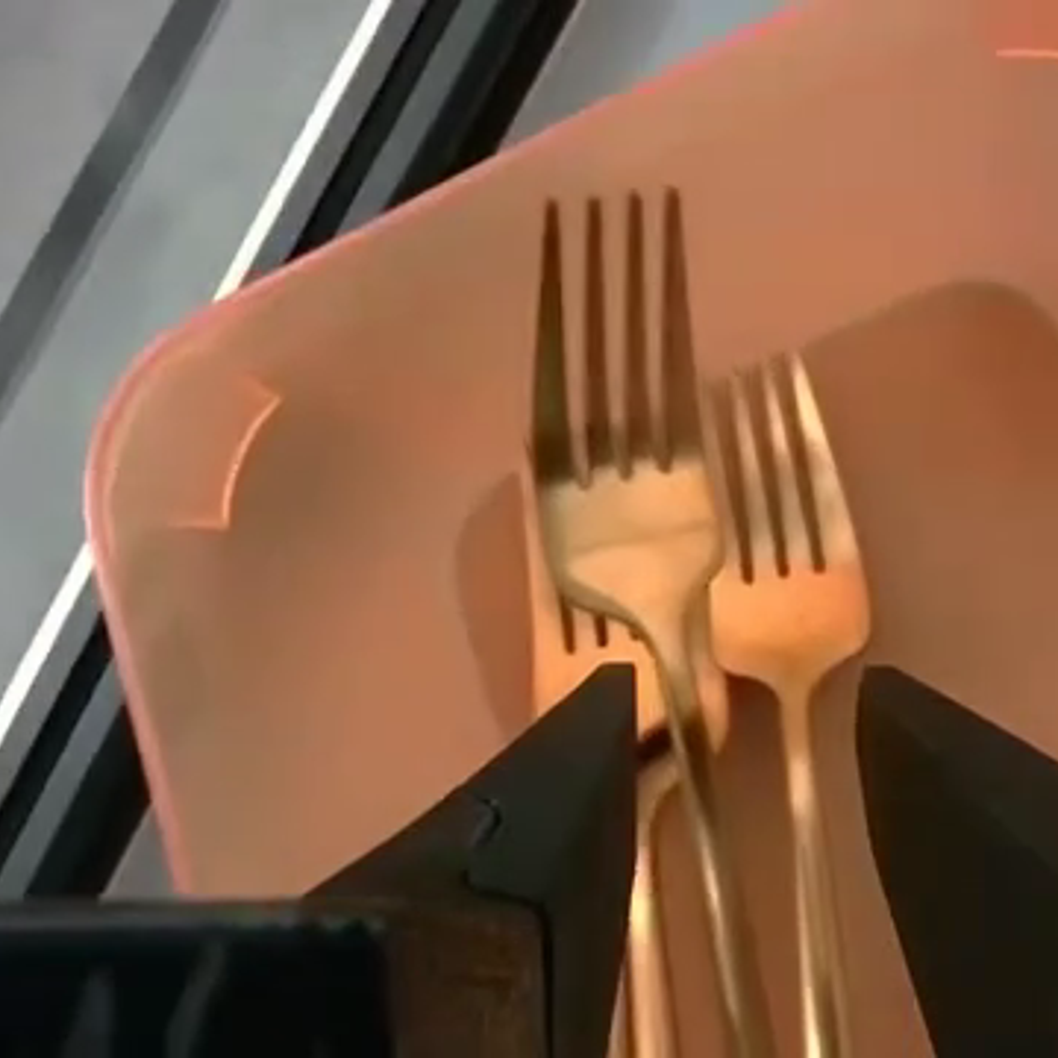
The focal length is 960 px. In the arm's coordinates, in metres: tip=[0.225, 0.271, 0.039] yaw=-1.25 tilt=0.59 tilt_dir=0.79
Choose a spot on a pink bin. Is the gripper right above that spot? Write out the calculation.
Pink bin: pixel (242, 501)
Going straight down, the gripper lands at: (793, 702)
Gap right in the picture ≈ -0.069 m
Gap up in the picture ≈ 0.027 m
Picture right, in the arm's axes = (cos(yaw), sin(yaw)) = (cos(-1.25), sin(-1.25)) = (0.315, -0.949)
Picture up, in the arm's axes = (-sin(yaw), cos(yaw)) = (0.949, 0.315)
Move = gap right × picture right + gap up × picture up = -0.069 × (0.315, -0.949) + 0.027 × (0.949, 0.315) = (0.004, 0.074) m
New position = tip + move = (0.225, 0.271) + (0.004, 0.074) = (0.229, 0.345) m
Distance to move = √(0.004² + 0.074²) = 0.074 m
Lined up (within 0.02 m)? 0.074 ≥ 0.02, so no
